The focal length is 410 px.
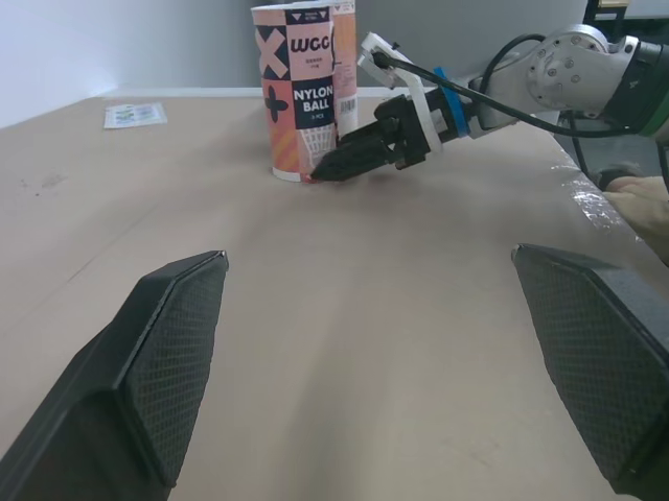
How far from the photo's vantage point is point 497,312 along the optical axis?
0.227 meters

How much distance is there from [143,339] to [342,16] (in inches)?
14.20

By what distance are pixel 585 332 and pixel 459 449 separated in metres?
0.109

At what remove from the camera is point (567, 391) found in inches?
3.12

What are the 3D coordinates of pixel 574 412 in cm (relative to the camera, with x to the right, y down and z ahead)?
(4.4, 3.1, 7.7)

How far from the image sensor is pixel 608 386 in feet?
0.219

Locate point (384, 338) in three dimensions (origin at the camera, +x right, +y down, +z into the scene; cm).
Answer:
(2.3, 4.8, 21.5)

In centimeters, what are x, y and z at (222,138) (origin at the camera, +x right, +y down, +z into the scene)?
(-15.0, -13.6, 52.0)

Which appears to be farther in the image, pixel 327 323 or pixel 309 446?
pixel 327 323

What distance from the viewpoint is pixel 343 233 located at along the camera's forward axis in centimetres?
31.0

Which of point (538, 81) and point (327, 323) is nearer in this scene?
point (327, 323)

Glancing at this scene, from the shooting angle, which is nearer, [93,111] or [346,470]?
[346,470]

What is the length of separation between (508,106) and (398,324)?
0.668 feet

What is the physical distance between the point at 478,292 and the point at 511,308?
0.069ft

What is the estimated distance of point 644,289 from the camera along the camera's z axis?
68 mm

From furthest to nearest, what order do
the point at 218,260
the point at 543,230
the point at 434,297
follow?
the point at 543,230, the point at 434,297, the point at 218,260

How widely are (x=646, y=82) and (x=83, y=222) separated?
443mm

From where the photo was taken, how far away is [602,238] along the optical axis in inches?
11.49

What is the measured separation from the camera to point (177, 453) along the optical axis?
0.070m

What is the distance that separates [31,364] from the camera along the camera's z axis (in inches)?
8.21

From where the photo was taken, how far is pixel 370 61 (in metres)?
0.335

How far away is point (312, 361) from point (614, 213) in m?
0.269

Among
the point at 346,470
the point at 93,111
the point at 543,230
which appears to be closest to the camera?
the point at 346,470
